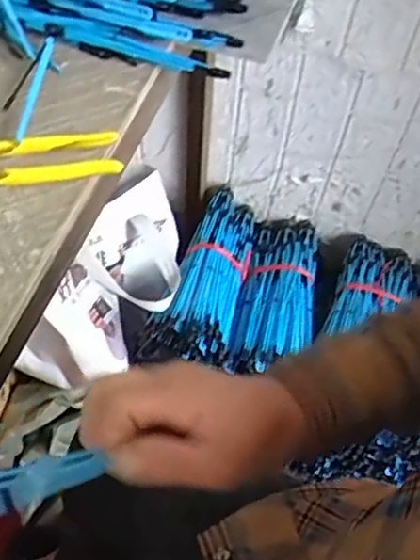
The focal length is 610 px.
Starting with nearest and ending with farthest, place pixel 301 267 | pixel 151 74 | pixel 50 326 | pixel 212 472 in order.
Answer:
1. pixel 212 472
2. pixel 151 74
3. pixel 50 326
4. pixel 301 267

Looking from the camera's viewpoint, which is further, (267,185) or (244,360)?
(267,185)

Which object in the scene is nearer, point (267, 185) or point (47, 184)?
point (47, 184)

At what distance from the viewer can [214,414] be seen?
30.5 cm

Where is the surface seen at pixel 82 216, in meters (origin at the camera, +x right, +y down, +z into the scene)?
(-0.105, -0.052, 0.501)

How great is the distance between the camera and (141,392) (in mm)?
296

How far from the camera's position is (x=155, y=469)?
0.285 meters

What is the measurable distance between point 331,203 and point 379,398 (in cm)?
67.0

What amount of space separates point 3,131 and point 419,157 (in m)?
0.571

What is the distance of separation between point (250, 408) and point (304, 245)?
0.686 m

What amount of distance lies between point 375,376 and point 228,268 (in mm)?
584

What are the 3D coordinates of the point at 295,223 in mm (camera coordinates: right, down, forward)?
(142, -94, 1022)

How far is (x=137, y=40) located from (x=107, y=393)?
0.408 m

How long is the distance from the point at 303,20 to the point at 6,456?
30.14 inches

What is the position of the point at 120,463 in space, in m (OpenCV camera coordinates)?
(-0.042, 0.085, 0.282)

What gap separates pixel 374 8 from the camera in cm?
71.6

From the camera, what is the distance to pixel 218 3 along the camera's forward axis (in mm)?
603

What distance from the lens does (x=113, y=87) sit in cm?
56.7

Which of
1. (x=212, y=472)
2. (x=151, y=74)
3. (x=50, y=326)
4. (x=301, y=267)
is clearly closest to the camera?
(x=212, y=472)

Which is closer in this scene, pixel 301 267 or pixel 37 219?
pixel 37 219

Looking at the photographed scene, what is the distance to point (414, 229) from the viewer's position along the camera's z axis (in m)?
0.974

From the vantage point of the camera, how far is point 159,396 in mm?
293

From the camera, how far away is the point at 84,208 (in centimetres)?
50.0
